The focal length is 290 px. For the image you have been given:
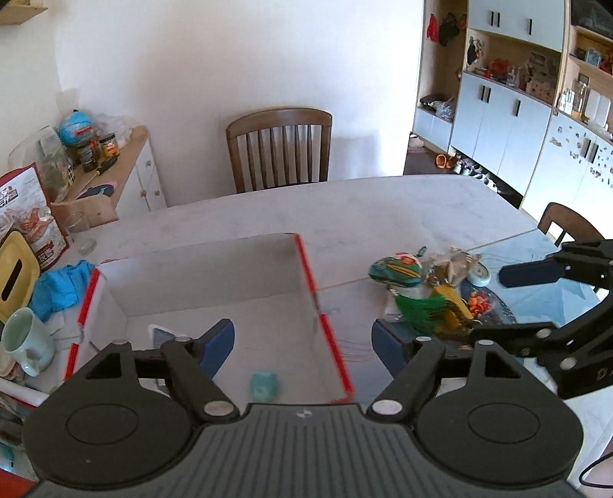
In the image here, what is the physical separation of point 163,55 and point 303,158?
767 millimetres

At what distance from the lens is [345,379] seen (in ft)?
0.723

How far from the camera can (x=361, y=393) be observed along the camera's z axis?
1.009 ft

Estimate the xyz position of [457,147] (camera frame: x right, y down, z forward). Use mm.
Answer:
(1510, -1051, 2378)

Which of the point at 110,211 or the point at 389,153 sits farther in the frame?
the point at 389,153

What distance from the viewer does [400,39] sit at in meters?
1.015

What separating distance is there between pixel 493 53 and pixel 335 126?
2.163 metres

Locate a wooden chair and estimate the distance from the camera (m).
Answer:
(279,148), 1.185 m

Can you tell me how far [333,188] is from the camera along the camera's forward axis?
64.1cm

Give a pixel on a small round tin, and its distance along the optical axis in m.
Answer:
(479, 275), 0.423 m

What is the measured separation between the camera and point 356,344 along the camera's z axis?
1.177 ft

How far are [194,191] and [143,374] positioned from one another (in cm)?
129.3

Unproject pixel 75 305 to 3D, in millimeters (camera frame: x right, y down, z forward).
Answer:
(-403, 90, 384)

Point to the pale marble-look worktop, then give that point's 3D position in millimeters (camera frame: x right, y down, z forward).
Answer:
(383, 207), at (171, -101, 589)

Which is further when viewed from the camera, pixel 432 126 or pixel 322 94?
pixel 432 126

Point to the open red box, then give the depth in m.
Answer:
[304, 266], 0.314 m

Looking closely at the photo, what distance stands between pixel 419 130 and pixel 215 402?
3.389 m

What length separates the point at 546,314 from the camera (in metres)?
0.368

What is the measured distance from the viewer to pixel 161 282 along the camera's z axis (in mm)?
353

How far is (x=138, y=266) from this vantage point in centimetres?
32.9

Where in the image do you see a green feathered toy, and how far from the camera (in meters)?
(418, 312), 0.369 meters
